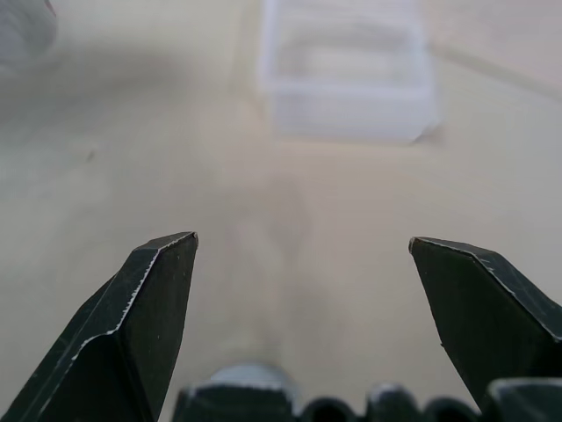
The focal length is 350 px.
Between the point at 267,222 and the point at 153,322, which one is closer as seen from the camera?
the point at 153,322

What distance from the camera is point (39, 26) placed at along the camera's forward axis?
0.883 feet

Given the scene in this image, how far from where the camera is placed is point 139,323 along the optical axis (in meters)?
0.063

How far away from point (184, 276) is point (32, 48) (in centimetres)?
26.9

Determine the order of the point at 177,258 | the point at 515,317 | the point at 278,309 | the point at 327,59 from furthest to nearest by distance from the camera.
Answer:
the point at 327,59 → the point at 278,309 → the point at 177,258 → the point at 515,317

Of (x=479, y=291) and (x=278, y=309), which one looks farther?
(x=278, y=309)

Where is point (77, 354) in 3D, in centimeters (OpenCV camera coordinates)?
(-3.1, 2.3, 5.4)

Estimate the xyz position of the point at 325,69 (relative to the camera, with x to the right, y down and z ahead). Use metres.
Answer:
(0.037, -0.105, 0.257)

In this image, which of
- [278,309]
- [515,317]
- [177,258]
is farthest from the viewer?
[278,309]

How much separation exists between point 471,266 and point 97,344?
0.075 meters

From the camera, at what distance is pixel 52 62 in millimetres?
254

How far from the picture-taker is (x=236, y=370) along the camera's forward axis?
0.537 ft

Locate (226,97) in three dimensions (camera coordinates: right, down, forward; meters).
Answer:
(-0.036, -0.081, 0.246)

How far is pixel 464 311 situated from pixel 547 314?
0.060 ft

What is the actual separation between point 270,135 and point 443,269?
0.167m

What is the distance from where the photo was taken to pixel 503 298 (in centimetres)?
6.5

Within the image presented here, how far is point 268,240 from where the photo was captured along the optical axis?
0.195 metres

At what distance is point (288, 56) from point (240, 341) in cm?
20.9

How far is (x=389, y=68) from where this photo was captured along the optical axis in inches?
10.19

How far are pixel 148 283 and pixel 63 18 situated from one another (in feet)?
1.010

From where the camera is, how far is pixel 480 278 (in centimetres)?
7.1

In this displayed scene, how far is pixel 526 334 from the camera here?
0.200 feet

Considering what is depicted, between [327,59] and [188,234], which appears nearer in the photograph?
[188,234]
